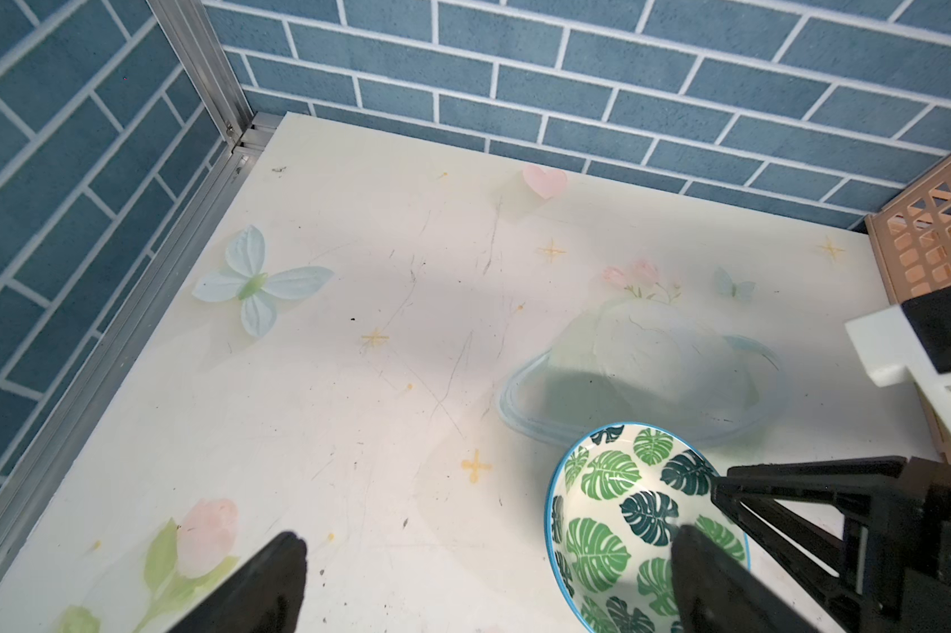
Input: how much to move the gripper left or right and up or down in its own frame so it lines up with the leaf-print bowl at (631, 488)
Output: 10.1cm right, then 13.6cm down
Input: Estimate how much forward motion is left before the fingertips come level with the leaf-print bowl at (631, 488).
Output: 12.4cm
